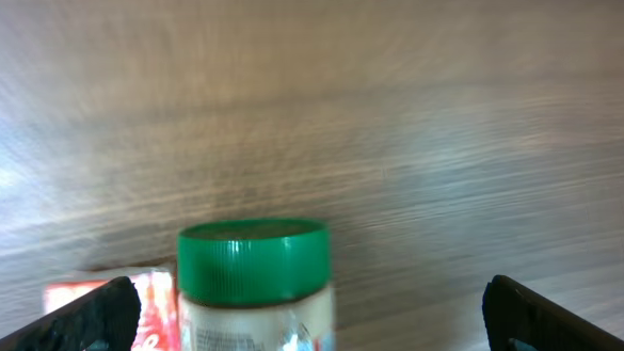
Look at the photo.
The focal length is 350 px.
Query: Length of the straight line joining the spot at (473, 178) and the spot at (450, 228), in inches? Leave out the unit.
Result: 1.4
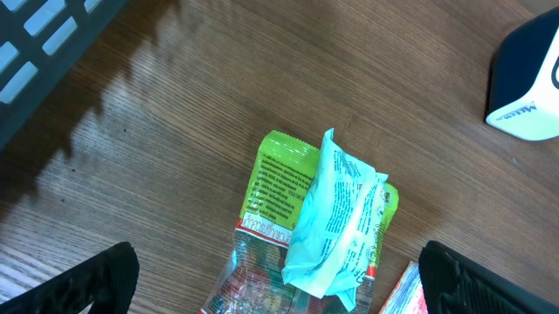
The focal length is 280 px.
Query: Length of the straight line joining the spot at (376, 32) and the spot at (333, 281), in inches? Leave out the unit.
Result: 10.2
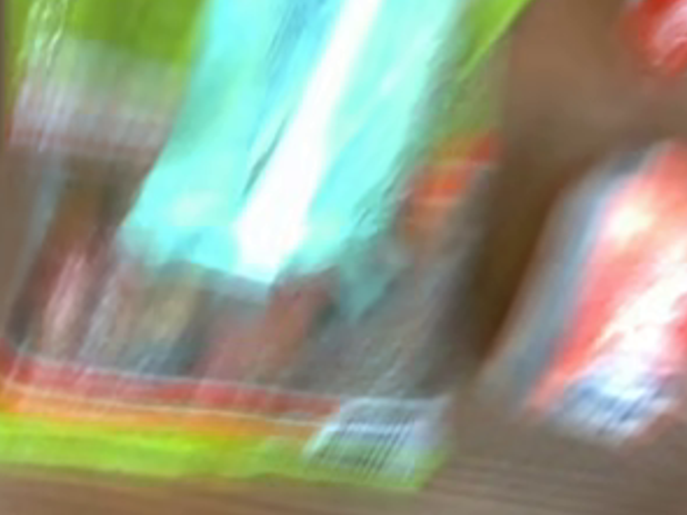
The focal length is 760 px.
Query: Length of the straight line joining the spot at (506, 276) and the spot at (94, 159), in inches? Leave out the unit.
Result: 4.9
